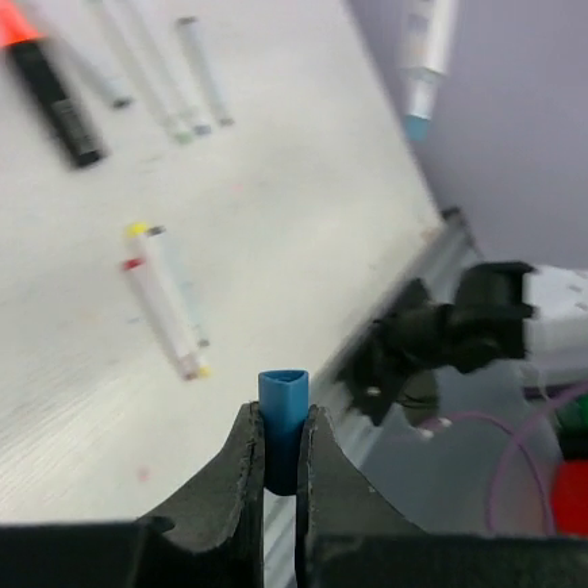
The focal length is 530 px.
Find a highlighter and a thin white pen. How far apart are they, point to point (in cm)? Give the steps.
Highlighter: pixel (19, 41), depth: about 29.9 cm
Thin white pen: pixel (188, 26), depth: about 42.5 cm
Offset in the image plane: about 10.3 cm
Depth offset = 42.5 - 29.9 = 12.6 cm
Distance = sqrt(offset in the image plane^2 + depth offset^2) = sqrt(10.3^2 + 12.6^2) = 16.3 cm
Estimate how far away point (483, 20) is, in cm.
62.6
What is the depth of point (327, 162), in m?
0.542
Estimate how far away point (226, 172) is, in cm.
42.7
